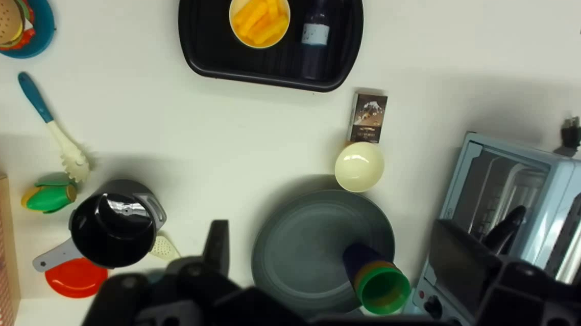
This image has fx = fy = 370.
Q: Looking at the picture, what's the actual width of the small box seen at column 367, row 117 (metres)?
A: It's about 0.051 metres across.
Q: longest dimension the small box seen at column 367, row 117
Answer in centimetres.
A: Somewhere around 8.3 centimetres.
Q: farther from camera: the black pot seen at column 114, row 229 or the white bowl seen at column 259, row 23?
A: It's the black pot.
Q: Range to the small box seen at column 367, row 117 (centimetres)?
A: That's 58.7 centimetres.
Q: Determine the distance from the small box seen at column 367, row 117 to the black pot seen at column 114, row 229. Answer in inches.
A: It comes to 17.3 inches.
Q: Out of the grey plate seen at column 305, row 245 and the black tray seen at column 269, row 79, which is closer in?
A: I'd say the black tray.
